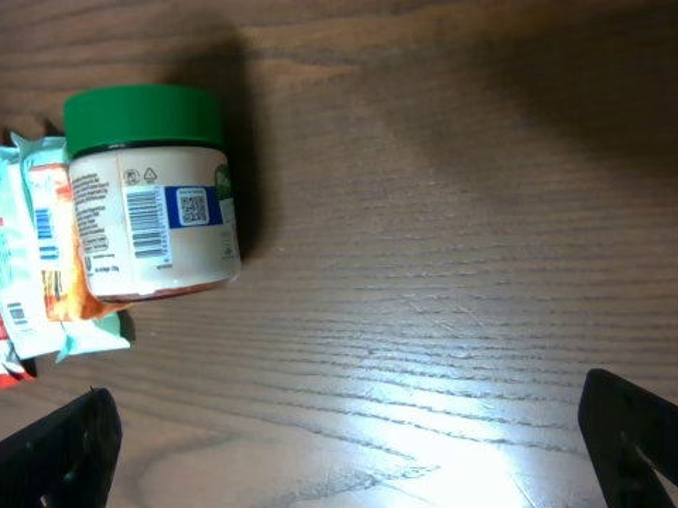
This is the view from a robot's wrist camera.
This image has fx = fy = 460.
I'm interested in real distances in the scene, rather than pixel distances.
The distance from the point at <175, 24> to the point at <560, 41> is 18.3 centimeters.
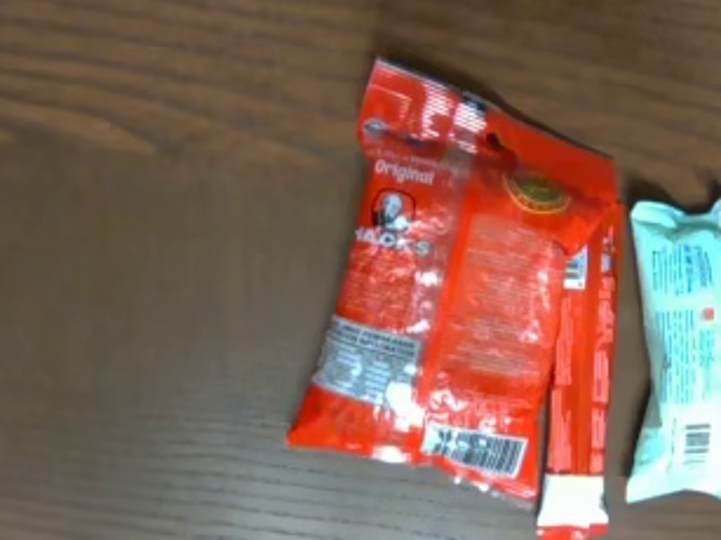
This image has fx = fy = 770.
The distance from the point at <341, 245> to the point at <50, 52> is 14.8 centimeters.
